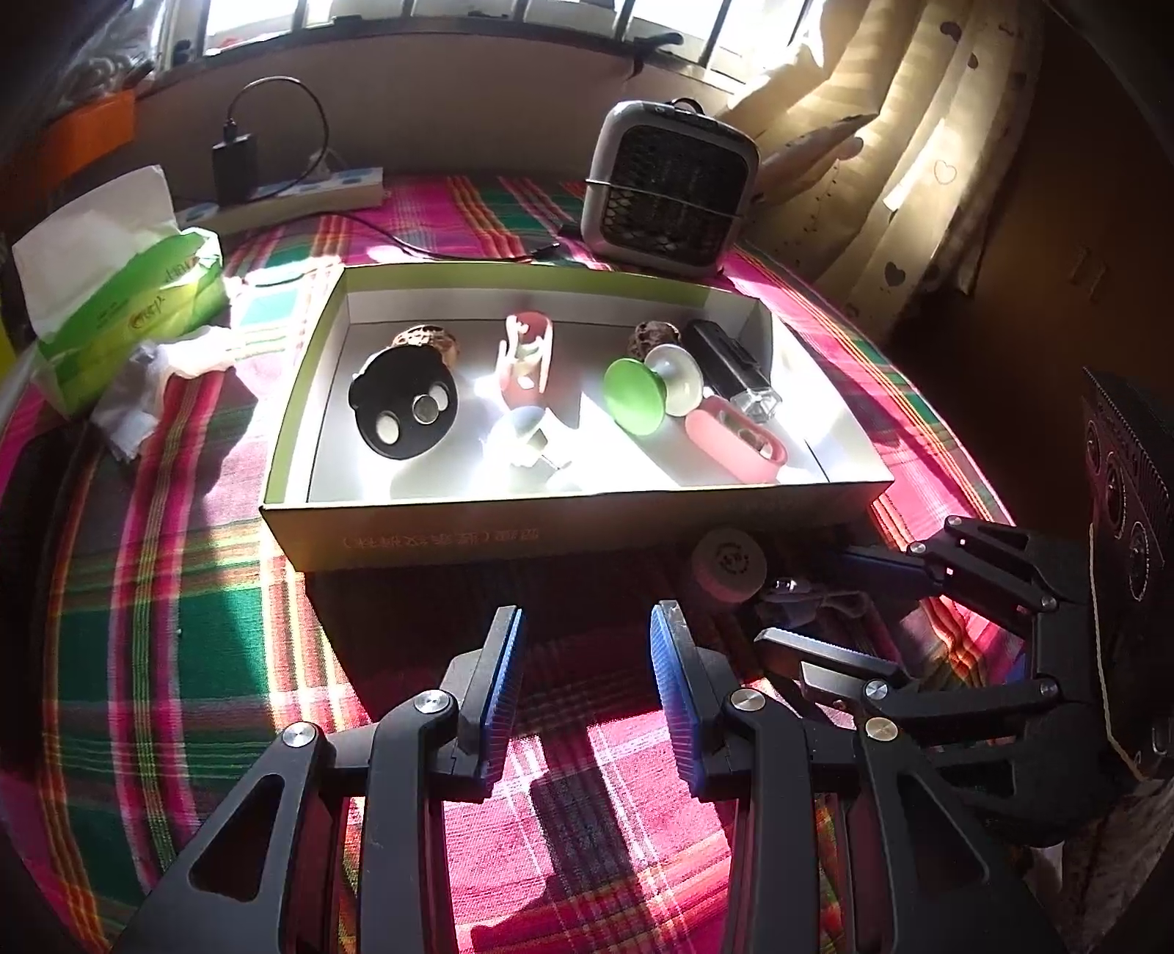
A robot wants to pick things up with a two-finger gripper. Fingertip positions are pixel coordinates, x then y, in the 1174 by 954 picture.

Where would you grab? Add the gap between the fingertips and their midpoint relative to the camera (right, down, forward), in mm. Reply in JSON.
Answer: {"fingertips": [[478, 357], [569, 369]], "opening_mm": 44, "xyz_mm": [-29, -64, 204]}

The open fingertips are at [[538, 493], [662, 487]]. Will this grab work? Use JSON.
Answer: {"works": false, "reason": "misses"}

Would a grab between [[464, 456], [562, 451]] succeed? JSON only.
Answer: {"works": true}

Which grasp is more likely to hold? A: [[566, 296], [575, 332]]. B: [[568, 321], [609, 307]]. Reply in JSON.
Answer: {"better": "A", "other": "slips"}

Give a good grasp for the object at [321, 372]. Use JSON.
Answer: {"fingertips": [[575, 617], [599, 483]]}

